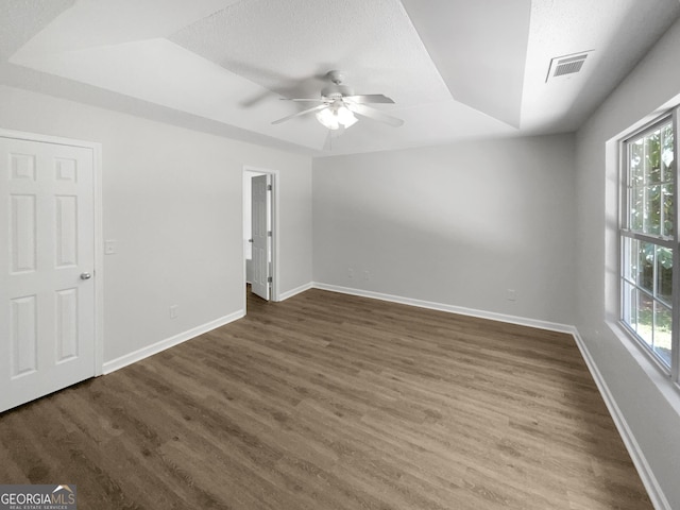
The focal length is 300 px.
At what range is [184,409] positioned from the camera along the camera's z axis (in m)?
2.19

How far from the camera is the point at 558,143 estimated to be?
346 cm

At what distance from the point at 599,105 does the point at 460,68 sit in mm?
1352

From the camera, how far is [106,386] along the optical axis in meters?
2.49

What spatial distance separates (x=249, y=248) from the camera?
645 cm

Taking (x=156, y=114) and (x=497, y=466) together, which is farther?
(x=156, y=114)

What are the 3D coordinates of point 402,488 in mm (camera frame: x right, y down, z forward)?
(328, 1230, 1569)

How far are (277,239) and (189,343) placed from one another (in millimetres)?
1976

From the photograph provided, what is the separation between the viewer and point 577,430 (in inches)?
77.3

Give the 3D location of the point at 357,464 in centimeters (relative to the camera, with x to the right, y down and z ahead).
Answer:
(10, 121, 172)

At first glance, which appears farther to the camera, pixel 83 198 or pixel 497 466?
pixel 83 198

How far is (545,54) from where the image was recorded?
1.62 metres

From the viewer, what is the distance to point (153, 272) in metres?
3.06

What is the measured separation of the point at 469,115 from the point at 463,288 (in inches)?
88.8

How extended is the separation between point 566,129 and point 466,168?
1.11 m

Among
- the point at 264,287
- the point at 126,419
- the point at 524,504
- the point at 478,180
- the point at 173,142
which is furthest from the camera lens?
the point at 264,287

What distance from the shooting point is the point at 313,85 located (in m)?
2.52

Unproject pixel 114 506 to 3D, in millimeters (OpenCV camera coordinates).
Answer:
(-1116, 1242, 1471)

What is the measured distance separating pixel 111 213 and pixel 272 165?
227 centimetres

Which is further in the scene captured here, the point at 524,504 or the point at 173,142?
the point at 173,142

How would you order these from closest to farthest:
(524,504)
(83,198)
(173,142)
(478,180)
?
(524,504) < (83,198) < (173,142) < (478,180)

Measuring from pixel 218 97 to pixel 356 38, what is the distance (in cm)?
142

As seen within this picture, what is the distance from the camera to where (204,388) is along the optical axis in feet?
8.08
